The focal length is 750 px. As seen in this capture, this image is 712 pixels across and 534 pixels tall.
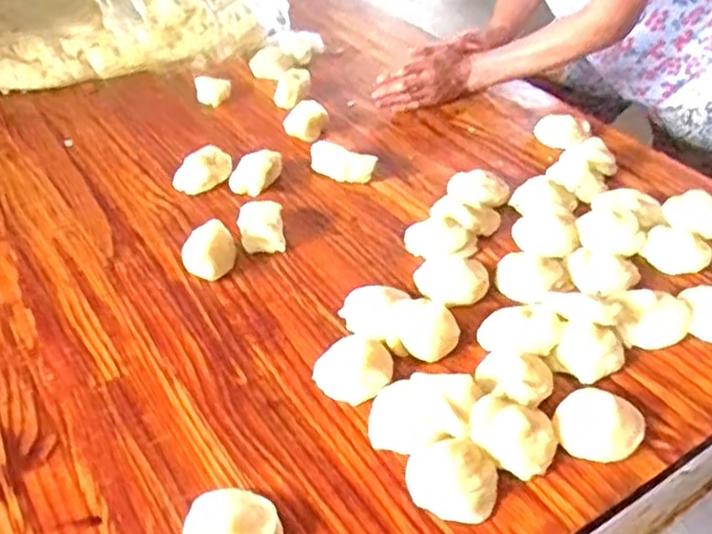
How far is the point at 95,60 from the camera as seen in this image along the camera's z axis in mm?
1386

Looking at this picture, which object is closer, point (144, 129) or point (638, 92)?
point (144, 129)

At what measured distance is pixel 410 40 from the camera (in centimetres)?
145.5

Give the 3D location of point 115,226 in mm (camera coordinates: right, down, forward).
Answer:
(-322, -54, 999)

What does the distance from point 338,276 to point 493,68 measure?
55.0cm

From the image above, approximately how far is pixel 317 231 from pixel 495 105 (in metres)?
0.459

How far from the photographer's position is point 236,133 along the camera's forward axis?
1.235 metres

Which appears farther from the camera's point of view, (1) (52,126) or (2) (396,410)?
(1) (52,126)

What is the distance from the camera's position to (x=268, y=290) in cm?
91.1

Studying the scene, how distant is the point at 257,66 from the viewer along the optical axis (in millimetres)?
1399

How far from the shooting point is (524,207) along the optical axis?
102.4 centimetres

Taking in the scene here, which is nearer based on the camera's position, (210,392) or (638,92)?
(210,392)

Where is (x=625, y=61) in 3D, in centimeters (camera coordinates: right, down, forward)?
(49.1, -37.6, 136.4)

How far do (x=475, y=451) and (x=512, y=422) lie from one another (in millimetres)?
48

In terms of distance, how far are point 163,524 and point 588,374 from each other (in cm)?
44.9

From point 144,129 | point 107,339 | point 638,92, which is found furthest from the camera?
point 638,92

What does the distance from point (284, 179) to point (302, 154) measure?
61 millimetres

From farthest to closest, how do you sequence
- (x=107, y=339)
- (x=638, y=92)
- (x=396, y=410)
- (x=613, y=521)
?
(x=638, y=92) → (x=107, y=339) → (x=396, y=410) → (x=613, y=521)

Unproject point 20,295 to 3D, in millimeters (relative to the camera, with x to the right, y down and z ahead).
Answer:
(-399, 34, 889)

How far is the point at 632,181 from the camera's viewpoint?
1.086 m

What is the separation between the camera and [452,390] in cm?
72.5

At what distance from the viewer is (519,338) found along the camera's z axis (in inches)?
31.69

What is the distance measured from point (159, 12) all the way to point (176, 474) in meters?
1.043
